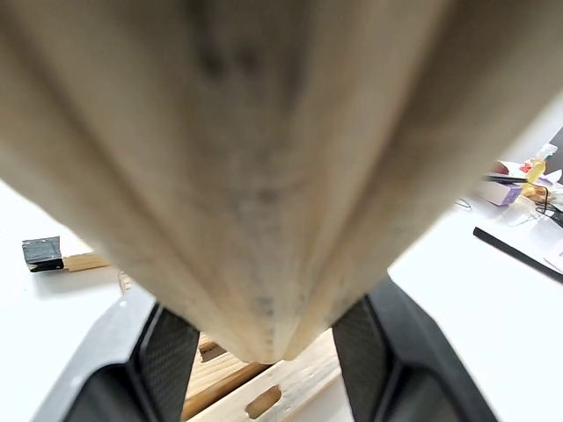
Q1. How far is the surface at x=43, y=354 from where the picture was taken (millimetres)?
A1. Approx. 192 millimetres.

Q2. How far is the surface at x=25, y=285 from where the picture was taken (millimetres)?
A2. Approx. 226 millimetres.

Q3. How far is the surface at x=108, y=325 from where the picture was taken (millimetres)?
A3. Approx. 62 millimetres.

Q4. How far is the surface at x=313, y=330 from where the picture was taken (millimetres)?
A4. Approx. 82 millimetres.

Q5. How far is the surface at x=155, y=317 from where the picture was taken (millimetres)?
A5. Approx. 63 millimetres.

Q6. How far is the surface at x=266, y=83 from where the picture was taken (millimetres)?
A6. Approx. 31 millimetres.

